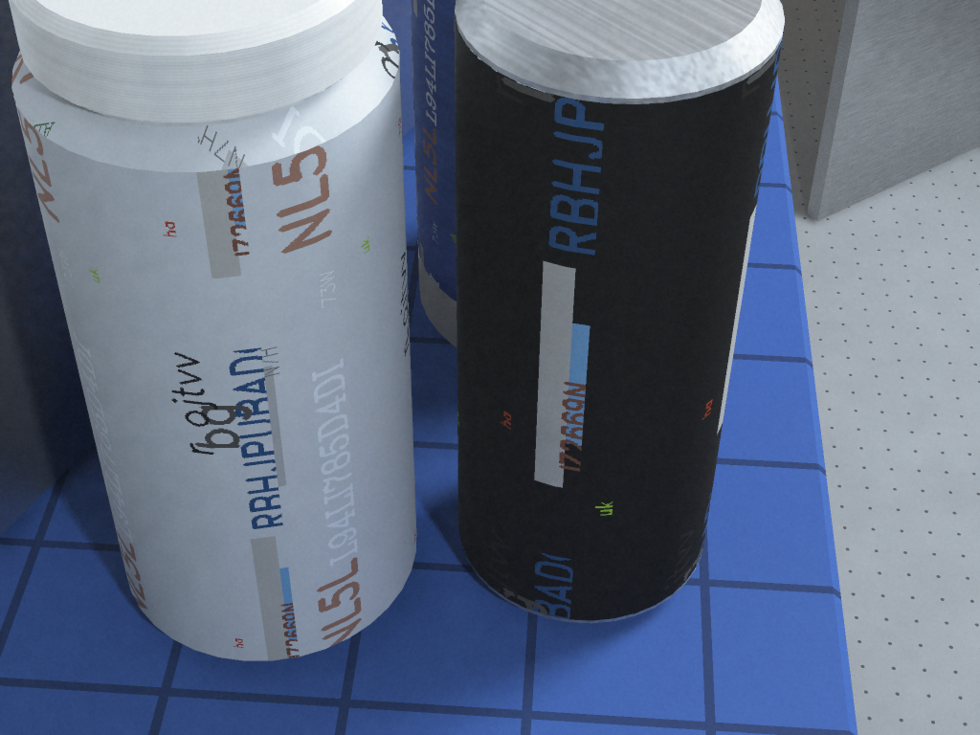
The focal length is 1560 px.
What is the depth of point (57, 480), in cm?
35.1
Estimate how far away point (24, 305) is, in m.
0.32
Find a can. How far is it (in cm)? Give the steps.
Position in the image: (600, 284)
Edge pixels: (456, 311), (739, 311)
Size in the image = 739 - 456 = 283 px
Real size ~ 5.1 cm
Distance from the camera = focal length * real size / size in the image = 1560 * 5.1 / 283 = 28.1 cm
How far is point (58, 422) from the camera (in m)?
0.34
